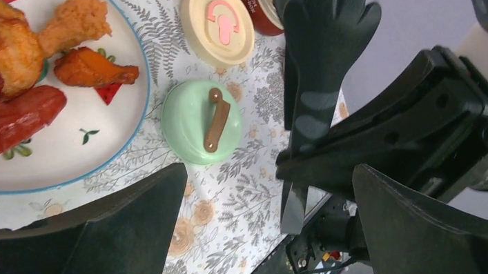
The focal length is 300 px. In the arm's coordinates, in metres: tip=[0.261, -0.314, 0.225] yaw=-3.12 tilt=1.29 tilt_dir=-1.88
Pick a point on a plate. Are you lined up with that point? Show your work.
Plate: pixel (72, 148)
Where the gripper would land if lowered straight down: (102, 188)
Gap right in the picture ≈ -0.034 m
Gap up in the picture ≈ 0.032 m
Picture right, in the arm's axes = (cos(yaw), sin(yaw)) = (cos(-3.12), sin(-3.12)) = (-1.000, -0.022)
Picture up, in the arm's axes = (-sin(yaw), cos(yaw)) = (0.022, -1.000)
Move = gap right × picture right + gap up × picture up = -0.034 × (-1.000, -0.022) + 0.032 × (0.022, -1.000) = (0.035, -0.031) m
New position = tip + move = (0.261, -0.314) + (0.035, -0.031) = (0.296, -0.345) m
Length of the move = √(0.035² + (-0.031)²) = 0.047 m
Lined up (within 0.02 m)? 0.047 ≥ 0.02, so no
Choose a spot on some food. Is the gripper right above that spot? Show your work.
Food: pixel (78, 25)
Where the gripper would land if lowered straight down: (102, 188)
Gap right in the picture ≈ -0.055 m
Gap up in the picture ≈ 0.133 m
Picture right, in the arm's axes = (cos(yaw), sin(yaw)) = (cos(-3.12), sin(-3.12)) = (-1.000, -0.022)
Picture up, in the arm's axes = (-sin(yaw), cos(yaw)) = (0.022, -1.000)
Move = gap right × picture right + gap up × picture up = -0.055 × (-1.000, -0.022) + 0.133 × (0.022, -1.000) = (0.058, -0.132) m
New position = tip + move = (0.261, -0.314) + (0.058, -0.132) = (0.319, -0.446) m
Length of the move = √(0.058² + (-0.132)²) = 0.144 m
Lined up (within 0.02 m)? 0.144 ≥ 0.02, so no
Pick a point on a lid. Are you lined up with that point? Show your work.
Lid: pixel (218, 30)
Where the gripper would land if lowered straight down: (102, 188)
Gap right in the picture ≈ 0.104 m
Gap up in the picture ≈ 0.215 m
Picture right, in the arm's axes = (cos(yaw), sin(yaw)) = (cos(-3.12), sin(-3.12)) = (-1.000, -0.022)
Picture up, in the arm's axes = (-sin(yaw), cos(yaw)) = (0.022, -1.000)
Move = gap right × picture right + gap up × picture up = 0.104 × (-1.000, -0.022) + 0.215 × (0.022, -1.000) = (-0.099, -0.217) m
New position = tip + move = (0.261, -0.314) + (-0.099, -0.217) = (0.162, -0.531) m
Length of the move = √((-0.099)² + (-0.217)²) = 0.239 m
Lined up (within 0.02 m)? 0.239 ≥ 0.02, so no
